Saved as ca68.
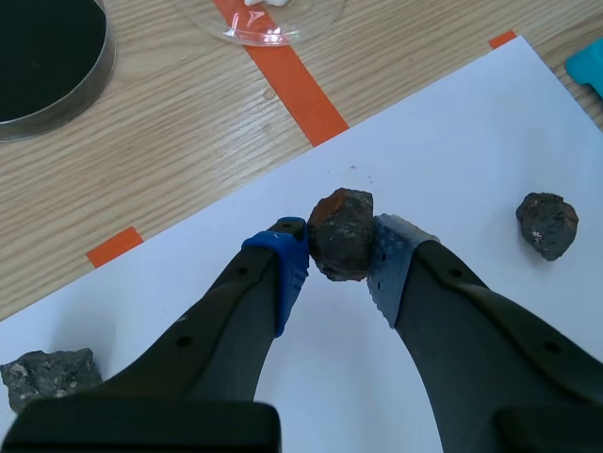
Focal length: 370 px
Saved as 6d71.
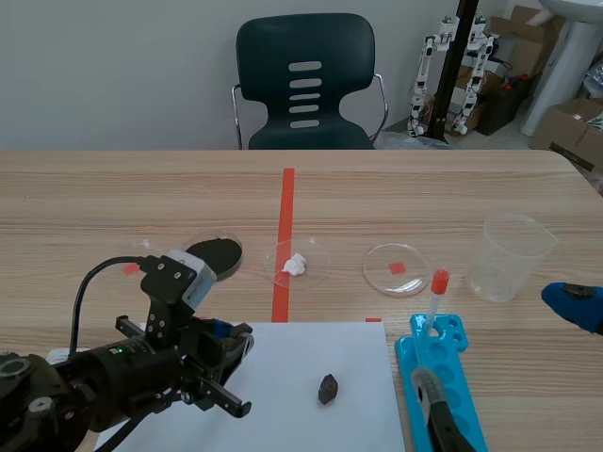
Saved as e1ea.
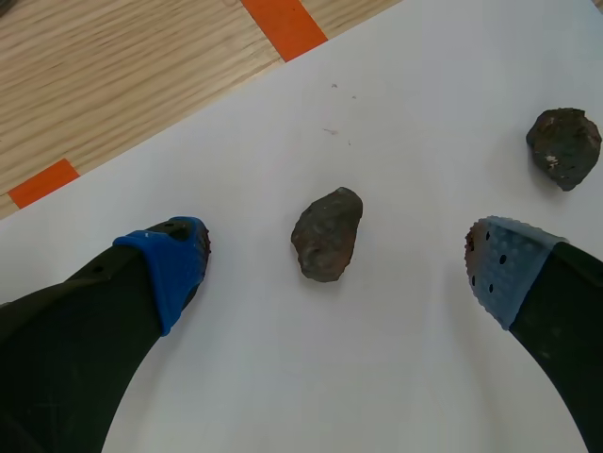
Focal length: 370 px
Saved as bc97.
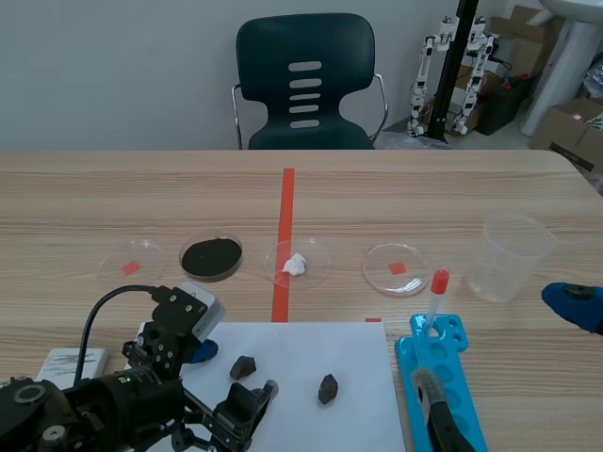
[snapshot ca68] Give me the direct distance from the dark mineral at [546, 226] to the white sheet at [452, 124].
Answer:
Straight line: 2.5 in.
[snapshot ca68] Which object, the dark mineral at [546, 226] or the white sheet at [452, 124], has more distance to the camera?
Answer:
The white sheet is further away.
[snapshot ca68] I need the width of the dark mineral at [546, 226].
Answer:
Around 1.0 in, I'd say.
